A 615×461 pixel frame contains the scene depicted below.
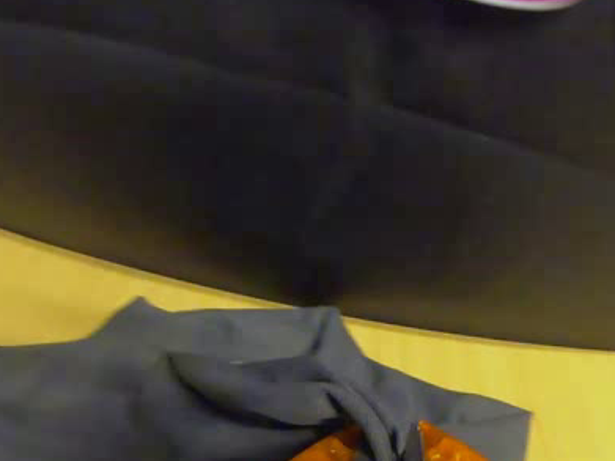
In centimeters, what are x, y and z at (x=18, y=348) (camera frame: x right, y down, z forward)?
(-23.1, 10.5, 34.1)

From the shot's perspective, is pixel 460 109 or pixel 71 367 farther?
pixel 71 367

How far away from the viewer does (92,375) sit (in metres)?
0.338

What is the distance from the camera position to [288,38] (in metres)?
0.213

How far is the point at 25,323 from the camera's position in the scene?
377 millimetres

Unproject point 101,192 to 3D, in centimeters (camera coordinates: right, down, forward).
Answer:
(-14.7, -2.8, 33.5)

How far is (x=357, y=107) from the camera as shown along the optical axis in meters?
0.240

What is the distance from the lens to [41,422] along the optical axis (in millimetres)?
295

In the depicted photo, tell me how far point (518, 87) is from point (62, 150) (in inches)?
10.86

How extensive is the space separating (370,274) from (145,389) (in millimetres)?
193

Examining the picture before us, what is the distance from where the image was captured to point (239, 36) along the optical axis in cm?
21.6

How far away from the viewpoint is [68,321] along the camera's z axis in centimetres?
39.0

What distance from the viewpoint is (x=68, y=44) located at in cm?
22.8

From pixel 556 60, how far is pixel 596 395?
383 mm

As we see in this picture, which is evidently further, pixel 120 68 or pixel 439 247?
pixel 439 247

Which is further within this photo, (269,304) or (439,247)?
(269,304)

